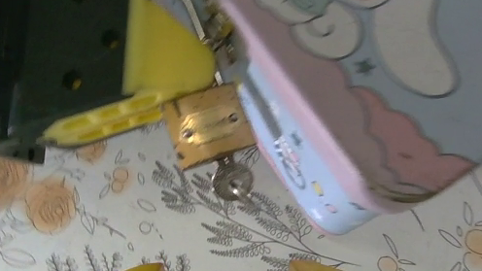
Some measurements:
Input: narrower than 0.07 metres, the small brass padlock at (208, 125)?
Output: yes
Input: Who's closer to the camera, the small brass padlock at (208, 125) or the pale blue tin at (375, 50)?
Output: pale blue tin
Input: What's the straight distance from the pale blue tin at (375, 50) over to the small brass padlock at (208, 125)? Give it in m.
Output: 0.061
